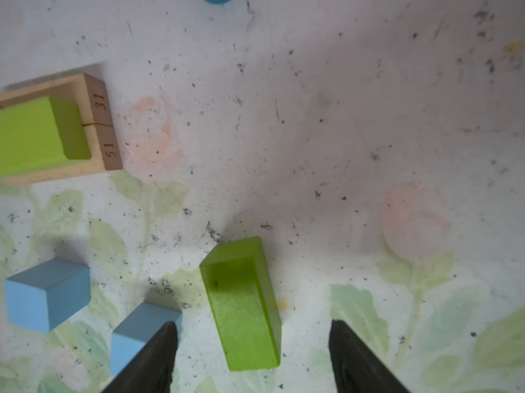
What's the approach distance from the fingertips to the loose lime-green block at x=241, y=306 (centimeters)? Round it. 2 centimeters or so.
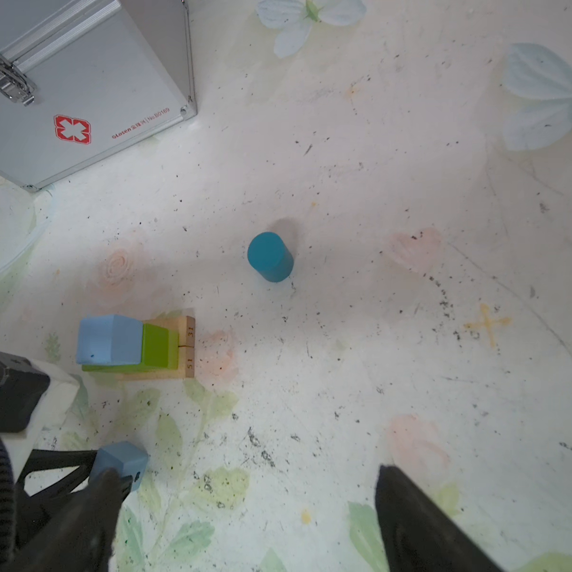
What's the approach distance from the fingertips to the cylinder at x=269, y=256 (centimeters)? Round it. 17 centimeters or so.
